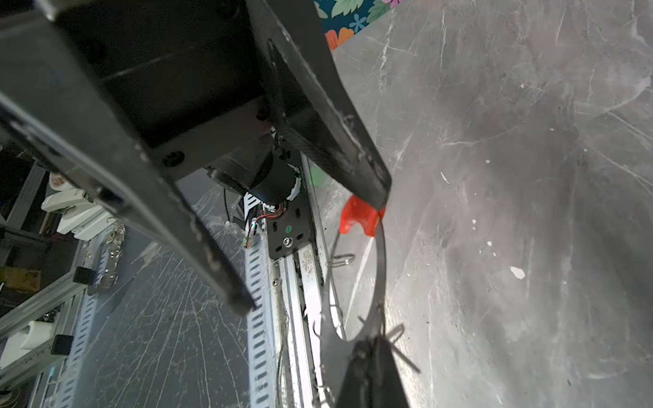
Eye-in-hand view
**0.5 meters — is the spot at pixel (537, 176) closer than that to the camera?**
yes

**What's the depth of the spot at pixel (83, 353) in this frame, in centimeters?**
60.3

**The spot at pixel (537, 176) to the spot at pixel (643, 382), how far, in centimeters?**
17.5

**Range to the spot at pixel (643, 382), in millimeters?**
209

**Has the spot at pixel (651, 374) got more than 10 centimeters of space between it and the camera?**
yes

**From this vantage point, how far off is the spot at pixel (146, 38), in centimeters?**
10.1

